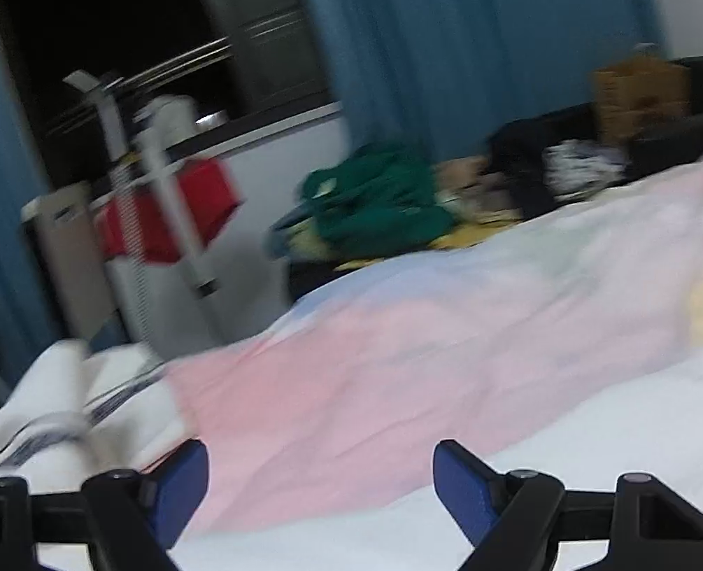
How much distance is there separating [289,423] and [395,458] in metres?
0.137

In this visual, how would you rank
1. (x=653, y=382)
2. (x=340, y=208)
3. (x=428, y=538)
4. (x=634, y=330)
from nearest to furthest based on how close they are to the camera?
1. (x=428, y=538)
2. (x=653, y=382)
3. (x=634, y=330)
4. (x=340, y=208)

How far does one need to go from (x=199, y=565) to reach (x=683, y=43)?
240.9 centimetres

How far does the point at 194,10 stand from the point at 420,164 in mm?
1109

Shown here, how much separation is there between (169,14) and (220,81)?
363 mm

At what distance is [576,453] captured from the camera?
325mm

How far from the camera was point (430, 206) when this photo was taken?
4.638ft

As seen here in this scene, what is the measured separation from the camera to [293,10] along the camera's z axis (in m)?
1.788

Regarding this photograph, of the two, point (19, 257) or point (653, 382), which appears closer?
point (653, 382)

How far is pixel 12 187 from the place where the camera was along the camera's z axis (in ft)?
5.369

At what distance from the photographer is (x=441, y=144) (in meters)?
1.812

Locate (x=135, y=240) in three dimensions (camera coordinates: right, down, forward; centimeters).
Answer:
(-54.2, -12.2, 124.0)

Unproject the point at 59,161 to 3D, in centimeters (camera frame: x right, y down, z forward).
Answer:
(-122.8, -55.6, 194.1)

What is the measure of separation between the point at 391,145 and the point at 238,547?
1.527 m

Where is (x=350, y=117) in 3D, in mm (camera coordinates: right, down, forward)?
(2, -575, 1725)

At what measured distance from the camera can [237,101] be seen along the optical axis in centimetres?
193.4

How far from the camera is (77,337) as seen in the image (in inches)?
42.33

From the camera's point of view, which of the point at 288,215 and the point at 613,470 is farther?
the point at 288,215

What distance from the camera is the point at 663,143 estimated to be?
1.057 meters

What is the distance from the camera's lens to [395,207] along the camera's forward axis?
4.588 ft

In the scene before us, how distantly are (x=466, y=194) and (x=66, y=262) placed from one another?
112.1cm

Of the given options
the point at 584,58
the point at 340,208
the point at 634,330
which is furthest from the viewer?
the point at 584,58

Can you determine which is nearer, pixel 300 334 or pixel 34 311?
pixel 300 334
